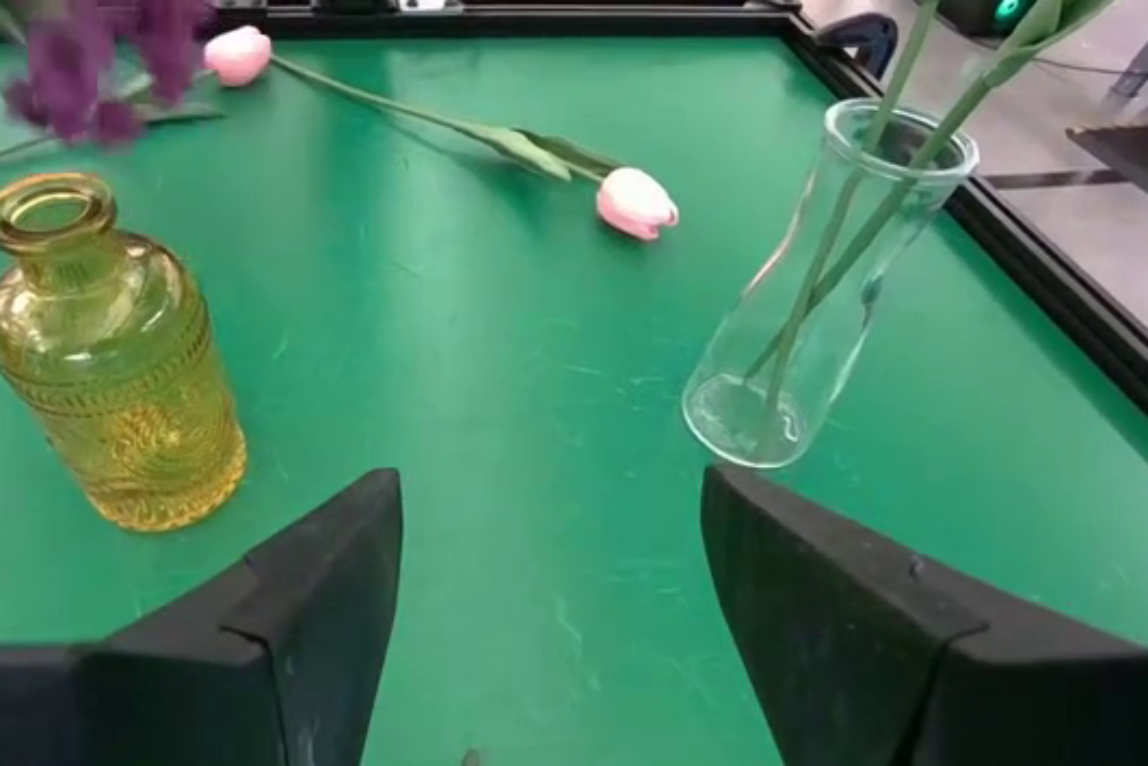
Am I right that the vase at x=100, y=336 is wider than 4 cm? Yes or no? yes
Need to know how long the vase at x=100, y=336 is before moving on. ~13.1 cm
